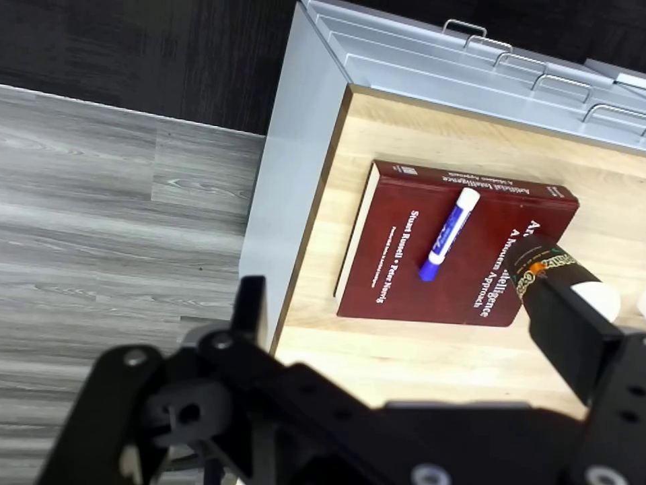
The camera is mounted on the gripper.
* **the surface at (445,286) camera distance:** 0.61 metres
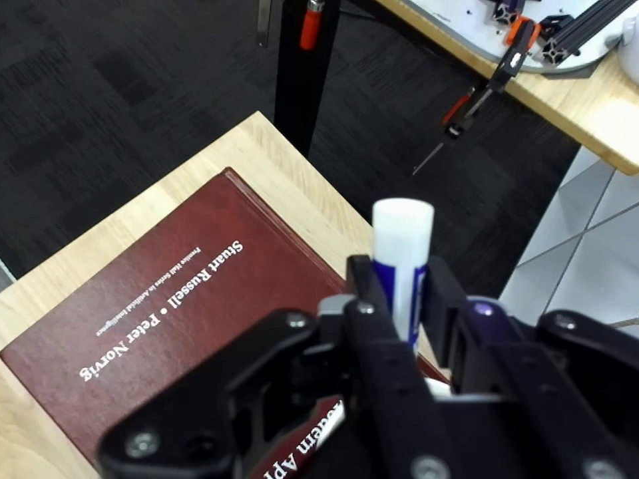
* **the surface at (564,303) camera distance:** 1.00 metres
